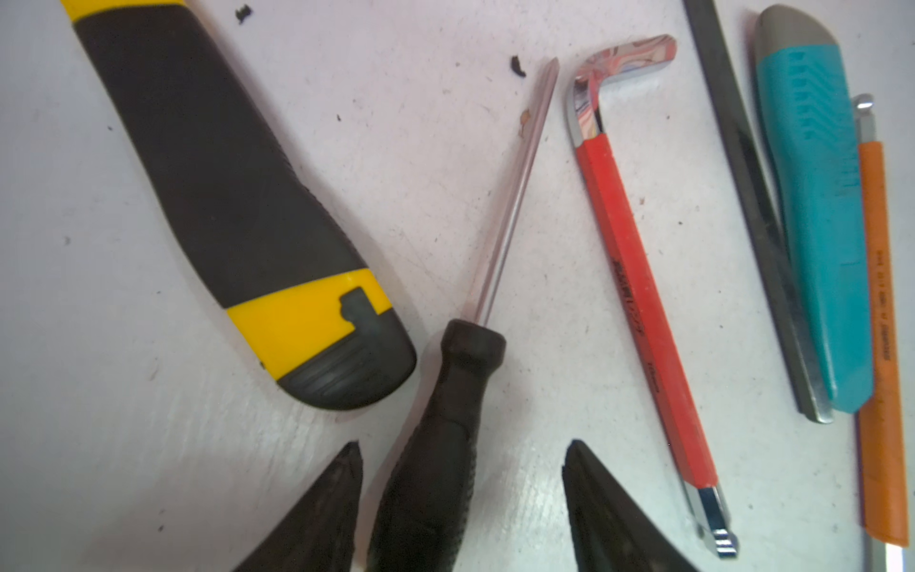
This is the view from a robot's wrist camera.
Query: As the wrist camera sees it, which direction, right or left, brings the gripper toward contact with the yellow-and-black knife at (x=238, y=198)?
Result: Left
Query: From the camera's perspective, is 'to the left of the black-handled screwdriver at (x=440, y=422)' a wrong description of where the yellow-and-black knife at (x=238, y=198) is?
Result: No
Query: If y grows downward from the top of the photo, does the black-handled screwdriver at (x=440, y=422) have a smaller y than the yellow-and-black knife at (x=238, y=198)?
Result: No
